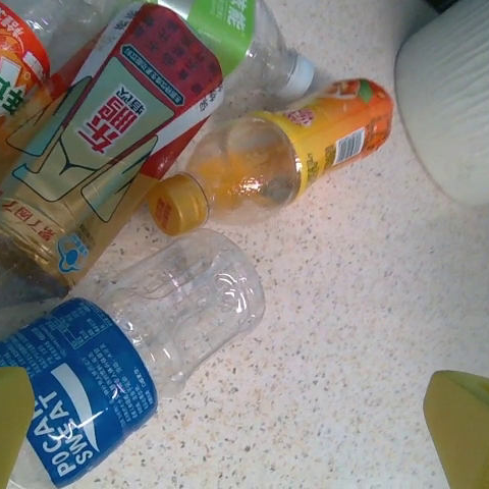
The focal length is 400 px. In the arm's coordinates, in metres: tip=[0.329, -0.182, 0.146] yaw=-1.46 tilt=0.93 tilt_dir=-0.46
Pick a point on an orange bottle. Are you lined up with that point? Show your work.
Orange bottle: pixel (283, 164)
Spot straight below the gripper: (120, 374)
Gap right in the picture ≈ 0.087 m
Gap up in the picture ≈ 0.111 m
Picture right, in the arm's axes = (cos(yaw), sin(yaw)) = (cos(-1.46), sin(-1.46)) = (0.111, -0.994)
Picture up, in the arm's axes = (-sin(yaw), cos(yaw)) = (0.994, 0.111)
Move = gap right · picture right + gap up · picture up = 0.087 · (0.111, -0.994) + 0.111 · (0.994, 0.111) = (0.120, -0.074) m
Target = tip + move = (0.329, -0.182) + (0.120, -0.074) = (0.449, -0.256) m
Distance to move = √(0.120² + (-0.074)²) = 0.141 m
Lined up (within 0.02 m)? 0.141 ≥ 0.02, so no
